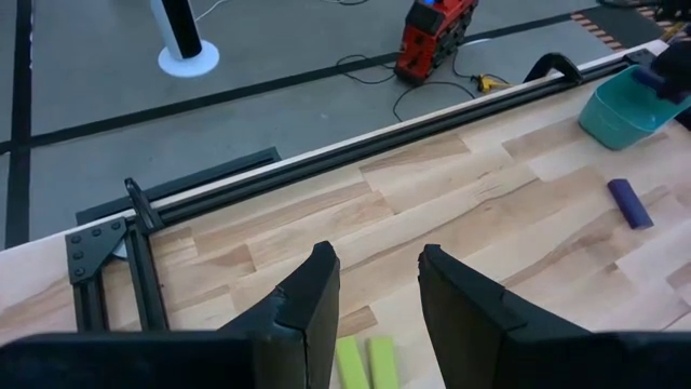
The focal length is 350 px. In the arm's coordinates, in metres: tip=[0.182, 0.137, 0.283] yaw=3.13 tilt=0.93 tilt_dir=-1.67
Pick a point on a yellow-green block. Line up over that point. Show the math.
Yellow-green block: pixel (349, 361)
Going straight down, the gripper lands at: (327, 374)
Offset right in the picture ≈ 0.022 m
Offset up in the picture ≈ 0.011 m
Picture right, in the arm's axes = (cos(yaw), sin(yaw)) = (cos(3.13), sin(3.13)) = (-1.000, 0.012)
Picture up, in the arm's axes = (-sin(yaw), cos(yaw)) = (-0.012, -1.000)
Move = offset right · picture right + offset up · picture up = 0.022 · (-1.000, 0.012) + 0.011 · (-0.012, -1.000) = (-0.022, -0.011) m
Target = tip + move = (0.182, 0.137) + (-0.022, -0.011) = (0.160, 0.126) m
Distance to move = √((-0.022)² + (-0.011)²) = 0.025 m
Lined up already (within 0.02 m)? 0.025 ≥ 0.02, so no
